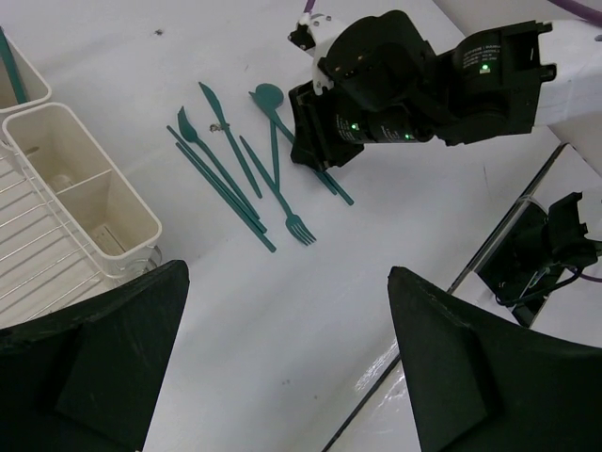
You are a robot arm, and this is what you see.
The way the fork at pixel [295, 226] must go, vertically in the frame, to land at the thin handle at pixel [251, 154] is up.
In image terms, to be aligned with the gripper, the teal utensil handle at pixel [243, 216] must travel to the right.
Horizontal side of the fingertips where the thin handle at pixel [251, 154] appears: left
